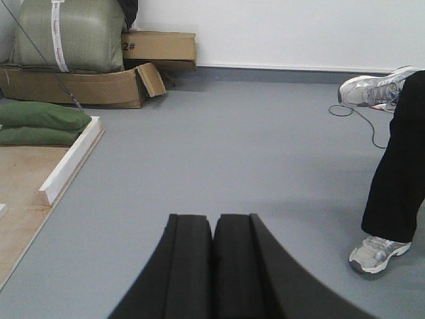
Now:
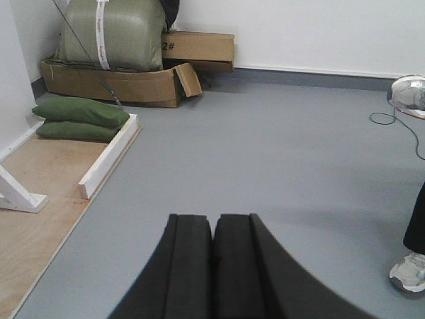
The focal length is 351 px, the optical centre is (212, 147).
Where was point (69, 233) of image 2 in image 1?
[30, 241]
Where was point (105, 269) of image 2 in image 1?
[70, 275]
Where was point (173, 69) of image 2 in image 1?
[135, 69]
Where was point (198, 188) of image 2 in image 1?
[164, 187]
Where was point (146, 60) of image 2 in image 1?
[107, 61]
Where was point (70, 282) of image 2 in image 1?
[33, 291]
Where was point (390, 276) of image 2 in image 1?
[350, 259]
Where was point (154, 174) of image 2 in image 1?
[118, 176]
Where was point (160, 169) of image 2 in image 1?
[125, 171]
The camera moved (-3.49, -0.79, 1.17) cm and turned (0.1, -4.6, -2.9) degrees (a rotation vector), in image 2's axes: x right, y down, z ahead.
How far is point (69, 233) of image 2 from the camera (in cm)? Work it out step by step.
Same point in image 1: (30, 241)
Lens distortion: small
With the camera's turn undone = (30, 241) rotated by (-0.1, 4.6, 2.9) degrees = (60, 230)
Parallax in x = 60 - 69 = -9 px, too small to triangulate
Estimated depth ~ 132.7 cm
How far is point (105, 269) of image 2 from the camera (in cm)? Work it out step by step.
Same point in image 1: (70, 275)
Lens distortion: small
With the camera's turn undone = (70, 275) rotated by (-0.1, 4.6, 2.9) degrees = (96, 266)
Parallax in x = 96 - 105 = -9 px, too small to triangulate
Estimated depth ~ 120.7 cm
